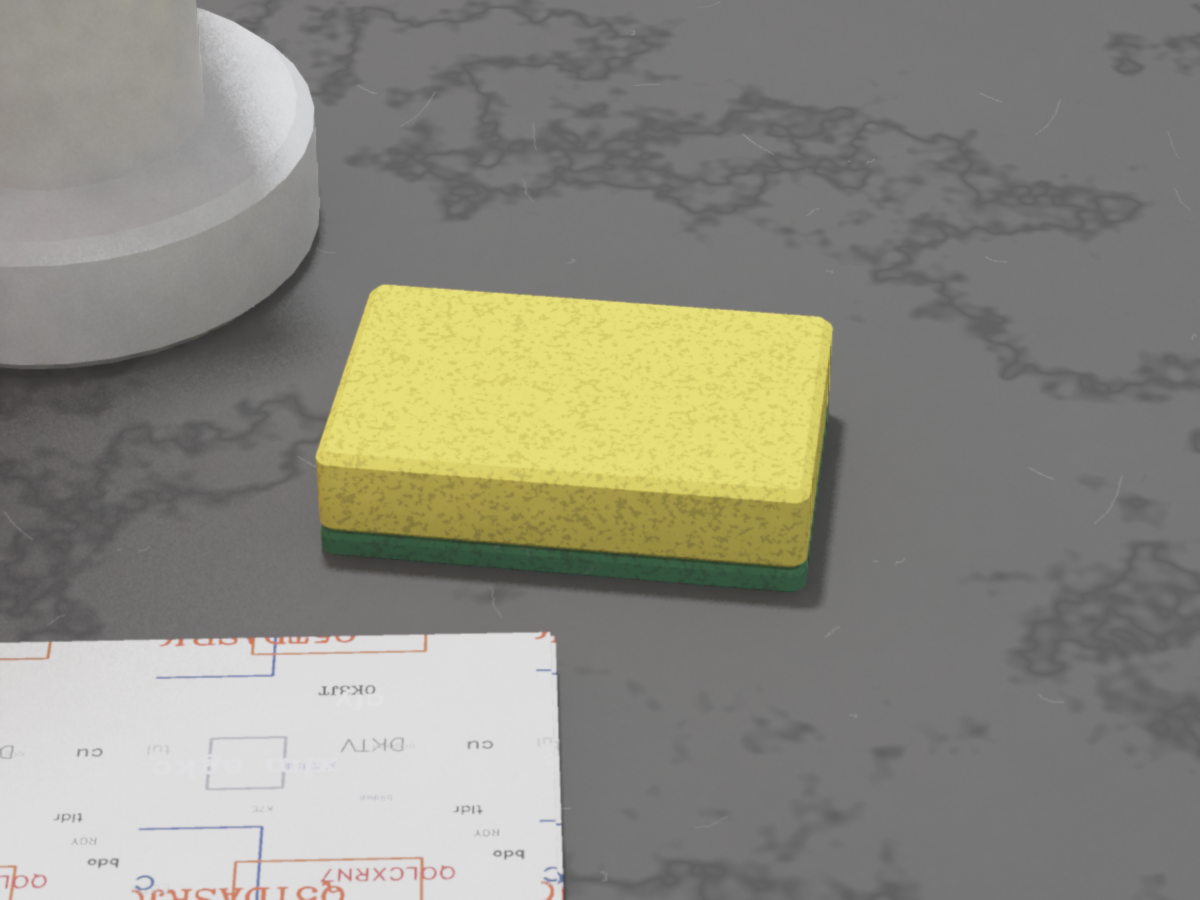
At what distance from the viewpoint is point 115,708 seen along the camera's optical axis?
0.677 metres

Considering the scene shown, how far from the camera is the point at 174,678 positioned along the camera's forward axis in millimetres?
684

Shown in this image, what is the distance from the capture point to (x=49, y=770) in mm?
662

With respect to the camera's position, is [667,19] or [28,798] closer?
[28,798]

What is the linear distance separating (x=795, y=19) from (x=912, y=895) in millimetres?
338

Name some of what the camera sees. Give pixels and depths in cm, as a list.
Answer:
- sponge [578, 438]: 72.1 cm

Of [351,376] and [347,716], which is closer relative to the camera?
[347,716]

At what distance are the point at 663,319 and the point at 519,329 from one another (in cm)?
3.2

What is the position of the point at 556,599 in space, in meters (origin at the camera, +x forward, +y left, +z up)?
(0.719, 0.009, -0.032)

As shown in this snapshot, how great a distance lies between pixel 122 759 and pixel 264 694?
33 millimetres

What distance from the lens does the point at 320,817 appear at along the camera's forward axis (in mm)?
651

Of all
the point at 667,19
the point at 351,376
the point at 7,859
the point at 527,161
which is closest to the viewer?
the point at 7,859

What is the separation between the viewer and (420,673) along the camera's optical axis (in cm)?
68.5

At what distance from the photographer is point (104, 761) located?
2.178 feet

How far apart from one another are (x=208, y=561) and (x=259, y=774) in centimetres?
8.1

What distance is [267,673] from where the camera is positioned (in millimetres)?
685

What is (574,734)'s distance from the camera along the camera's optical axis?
0.685 m

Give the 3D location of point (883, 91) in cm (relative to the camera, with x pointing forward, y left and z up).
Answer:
(88.8, -7.4, 9.4)
